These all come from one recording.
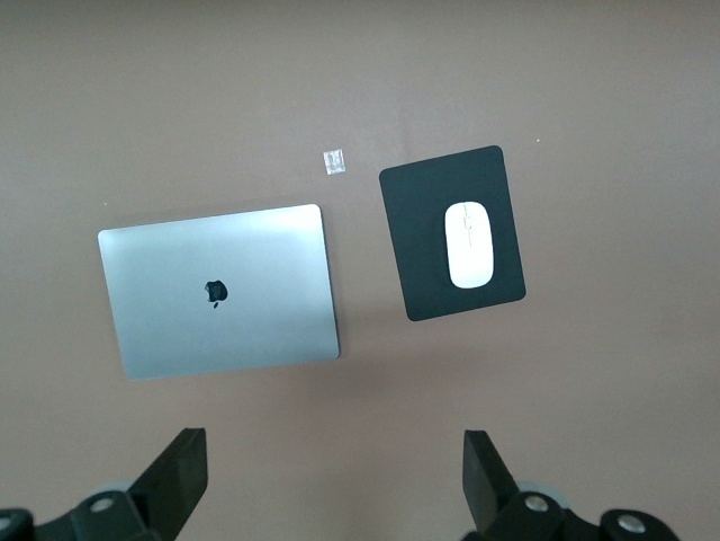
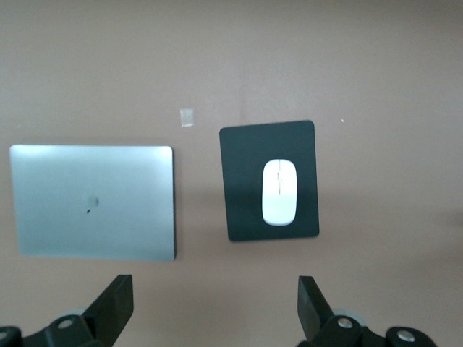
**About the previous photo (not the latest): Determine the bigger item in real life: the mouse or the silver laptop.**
The silver laptop

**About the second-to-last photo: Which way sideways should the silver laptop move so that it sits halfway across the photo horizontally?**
Right

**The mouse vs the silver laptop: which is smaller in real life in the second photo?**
The mouse

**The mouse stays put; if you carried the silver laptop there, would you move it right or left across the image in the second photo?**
Right

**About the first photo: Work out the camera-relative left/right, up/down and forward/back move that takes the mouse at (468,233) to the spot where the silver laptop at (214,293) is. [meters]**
Left by 0.337 meters; down by 0.078 meters; forward by 0.020 meters

